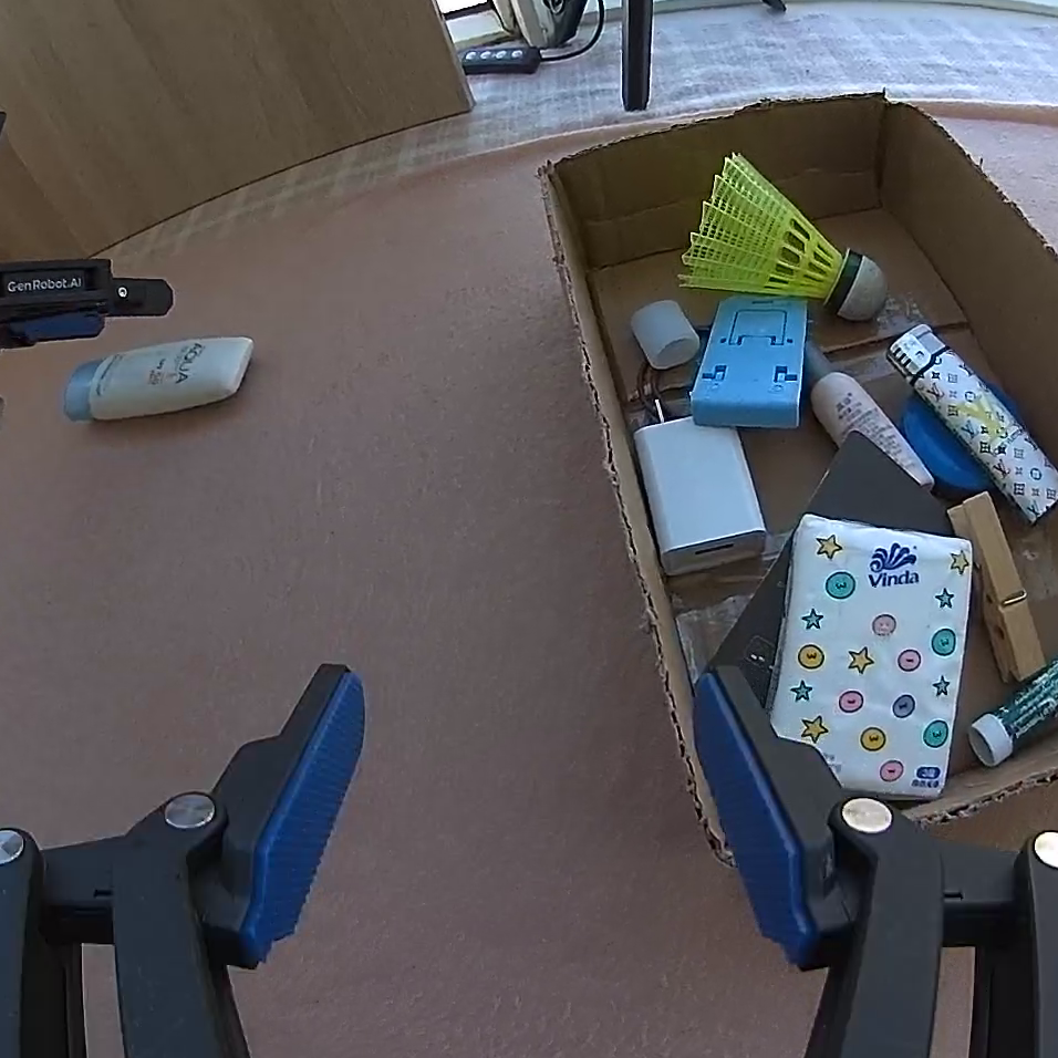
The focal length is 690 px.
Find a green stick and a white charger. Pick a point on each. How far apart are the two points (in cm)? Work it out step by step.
Green stick: at (1054, 686), depth ≈ 15.4 cm
White charger: at (699, 494), depth ≈ 21.0 cm
Gap in the image plane ≈ 11.8 cm
Depth gap = 21.0 - 15.4 = 5.6 cm
Straight-line distance = √(gap in the image plane² + depth gap²) = √(11.8² + 5.6²) = 13.1 cm
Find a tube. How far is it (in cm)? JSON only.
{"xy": [162, 380], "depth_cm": 32.8}
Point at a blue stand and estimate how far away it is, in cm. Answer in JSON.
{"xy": [750, 359], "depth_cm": 22.5}
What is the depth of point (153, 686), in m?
0.27
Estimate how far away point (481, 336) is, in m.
0.30
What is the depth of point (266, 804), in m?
0.07
